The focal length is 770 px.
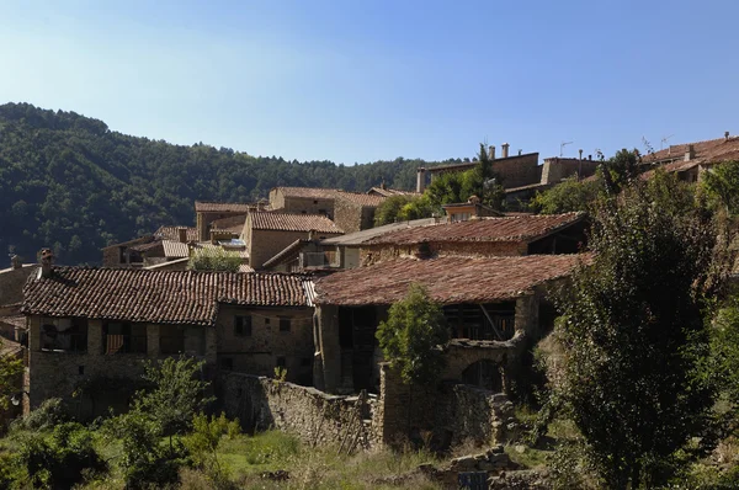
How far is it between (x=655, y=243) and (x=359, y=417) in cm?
1004

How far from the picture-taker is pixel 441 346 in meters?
19.0

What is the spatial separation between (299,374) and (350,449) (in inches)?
387

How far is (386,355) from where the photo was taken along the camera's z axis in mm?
19328

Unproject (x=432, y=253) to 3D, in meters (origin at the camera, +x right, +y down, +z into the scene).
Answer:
(2.47, 0.31, 29.91)

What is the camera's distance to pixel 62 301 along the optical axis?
28078mm

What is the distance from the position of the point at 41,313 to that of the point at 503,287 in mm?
16582

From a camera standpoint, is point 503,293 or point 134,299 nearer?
point 503,293

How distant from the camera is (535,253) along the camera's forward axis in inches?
1016

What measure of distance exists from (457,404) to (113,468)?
848 cm

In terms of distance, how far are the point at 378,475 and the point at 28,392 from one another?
17261 mm

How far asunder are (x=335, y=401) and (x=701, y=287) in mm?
10970

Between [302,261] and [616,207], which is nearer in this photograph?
[616,207]

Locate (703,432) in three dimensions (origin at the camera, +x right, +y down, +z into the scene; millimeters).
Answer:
(4920, 2763, 11305)

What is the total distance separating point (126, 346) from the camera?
1096 inches

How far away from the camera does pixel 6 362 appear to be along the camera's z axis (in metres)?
20.2

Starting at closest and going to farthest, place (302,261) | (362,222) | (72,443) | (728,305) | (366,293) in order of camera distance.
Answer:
(728,305)
(72,443)
(366,293)
(302,261)
(362,222)

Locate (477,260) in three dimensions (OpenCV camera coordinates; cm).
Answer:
(367, 52, 2619)

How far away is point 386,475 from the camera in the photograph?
1528 centimetres

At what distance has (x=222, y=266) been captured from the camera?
42.1m

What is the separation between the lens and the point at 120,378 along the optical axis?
27328mm

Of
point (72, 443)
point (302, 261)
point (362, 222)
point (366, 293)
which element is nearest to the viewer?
point (72, 443)

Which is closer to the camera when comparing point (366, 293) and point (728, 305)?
point (728, 305)
